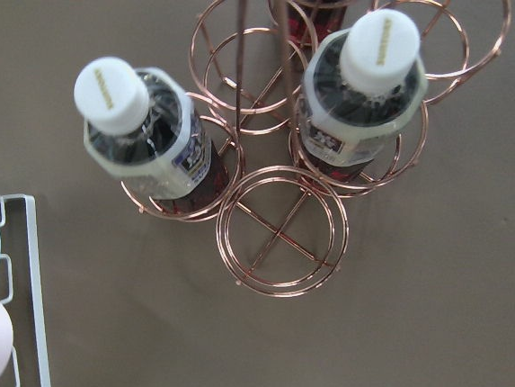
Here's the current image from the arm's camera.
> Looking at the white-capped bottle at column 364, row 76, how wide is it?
64 mm
